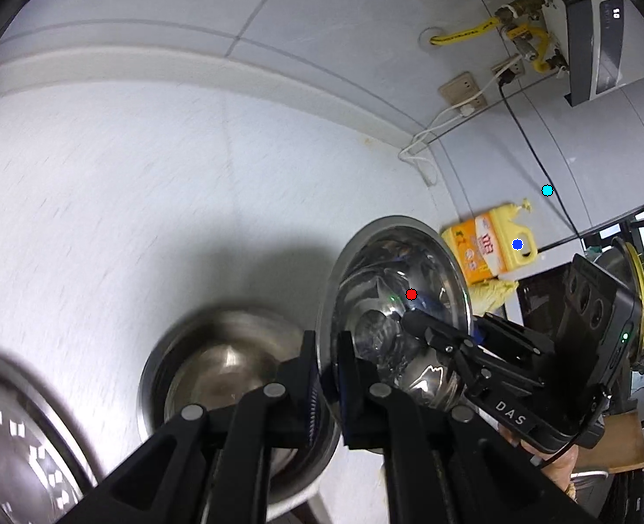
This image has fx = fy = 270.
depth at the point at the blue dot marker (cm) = 48.3
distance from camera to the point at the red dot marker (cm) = 18.4
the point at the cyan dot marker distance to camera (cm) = 44.1
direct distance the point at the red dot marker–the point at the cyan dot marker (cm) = 56.1
